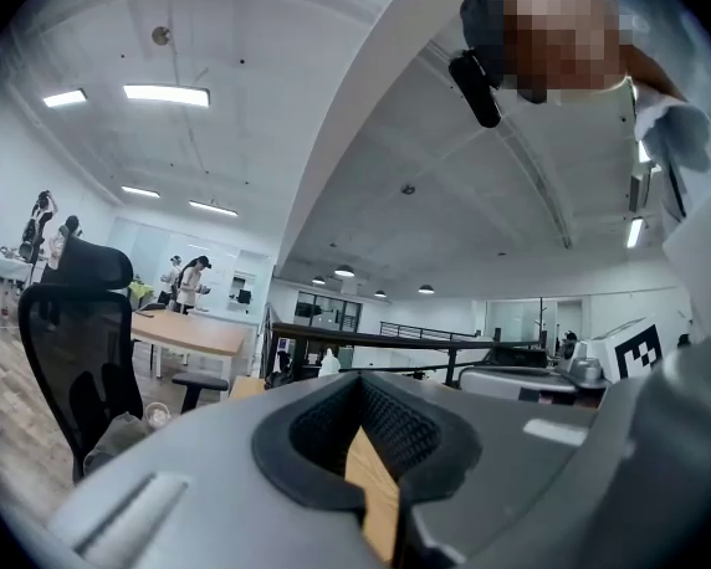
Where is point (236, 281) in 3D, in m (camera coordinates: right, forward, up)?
(-3.443, 4.910, 0.074)

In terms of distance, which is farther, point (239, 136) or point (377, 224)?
point (377, 224)

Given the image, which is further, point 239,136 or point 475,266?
point 475,266

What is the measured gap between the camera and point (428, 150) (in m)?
2.283

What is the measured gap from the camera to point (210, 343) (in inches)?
40.99

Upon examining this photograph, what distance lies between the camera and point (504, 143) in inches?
64.92

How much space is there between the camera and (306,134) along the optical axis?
8.032 ft

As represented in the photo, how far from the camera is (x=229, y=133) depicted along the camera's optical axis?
2.316 m

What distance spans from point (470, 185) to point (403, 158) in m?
1.312

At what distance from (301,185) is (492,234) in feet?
14.865

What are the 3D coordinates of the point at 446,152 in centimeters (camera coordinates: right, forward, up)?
(134.3, 222.3, 194.5)

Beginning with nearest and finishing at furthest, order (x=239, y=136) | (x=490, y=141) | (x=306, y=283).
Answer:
(x=490, y=141) < (x=239, y=136) < (x=306, y=283)

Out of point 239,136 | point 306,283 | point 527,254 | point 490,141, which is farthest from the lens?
point 306,283

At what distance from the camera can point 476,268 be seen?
17.210ft

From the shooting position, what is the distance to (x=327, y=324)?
608.1 cm

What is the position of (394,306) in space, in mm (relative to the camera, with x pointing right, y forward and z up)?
(1402, 6594, -786)

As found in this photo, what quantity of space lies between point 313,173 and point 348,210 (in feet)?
9.106

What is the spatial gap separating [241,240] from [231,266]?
2.715 feet

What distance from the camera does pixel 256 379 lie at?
749 mm

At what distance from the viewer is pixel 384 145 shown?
92.20 inches

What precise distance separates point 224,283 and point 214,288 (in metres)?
0.301

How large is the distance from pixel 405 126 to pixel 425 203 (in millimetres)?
1688

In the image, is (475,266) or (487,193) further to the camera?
(475,266)
